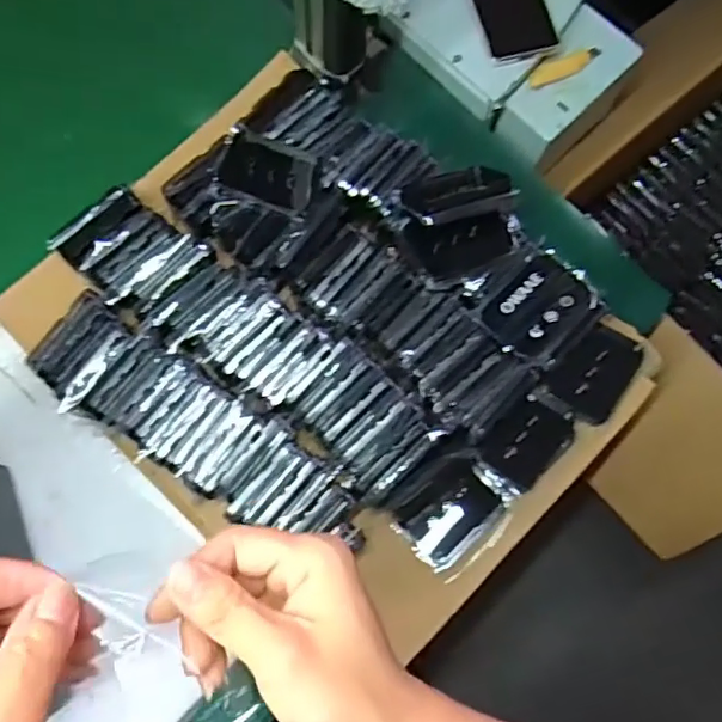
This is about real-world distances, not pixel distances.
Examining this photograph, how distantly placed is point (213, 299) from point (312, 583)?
33.8 cm

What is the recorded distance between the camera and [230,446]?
0.555m

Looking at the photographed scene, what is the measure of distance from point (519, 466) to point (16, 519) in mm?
437

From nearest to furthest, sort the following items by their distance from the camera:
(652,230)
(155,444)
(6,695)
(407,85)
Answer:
(6,695)
(155,444)
(407,85)
(652,230)

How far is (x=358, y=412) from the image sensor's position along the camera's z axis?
0.568 metres

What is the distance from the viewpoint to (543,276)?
22.55 inches

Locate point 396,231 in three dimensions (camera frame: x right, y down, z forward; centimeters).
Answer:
(3.1, -11.3, 59.4)

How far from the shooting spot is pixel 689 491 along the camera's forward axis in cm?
73.8

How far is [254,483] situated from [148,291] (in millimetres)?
188

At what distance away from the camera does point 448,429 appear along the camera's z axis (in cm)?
55.9

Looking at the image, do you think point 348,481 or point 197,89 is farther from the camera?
point 197,89

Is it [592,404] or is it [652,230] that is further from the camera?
[652,230]

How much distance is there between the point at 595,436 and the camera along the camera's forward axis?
60.0cm

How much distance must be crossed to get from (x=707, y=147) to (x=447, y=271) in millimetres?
655

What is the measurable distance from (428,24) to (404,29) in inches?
0.96

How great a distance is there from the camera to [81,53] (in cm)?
69.9

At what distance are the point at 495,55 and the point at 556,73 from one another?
0.221 ft

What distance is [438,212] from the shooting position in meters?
0.552

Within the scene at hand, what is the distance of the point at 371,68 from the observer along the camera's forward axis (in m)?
0.730

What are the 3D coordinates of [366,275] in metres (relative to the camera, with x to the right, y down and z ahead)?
(0.005, -0.074, 0.592)

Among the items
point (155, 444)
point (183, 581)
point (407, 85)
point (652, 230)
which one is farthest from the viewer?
point (652, 230)

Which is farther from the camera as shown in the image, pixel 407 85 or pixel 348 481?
pixel 407 85

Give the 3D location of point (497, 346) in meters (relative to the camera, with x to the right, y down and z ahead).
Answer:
(0.115, -0.013, 0.571)
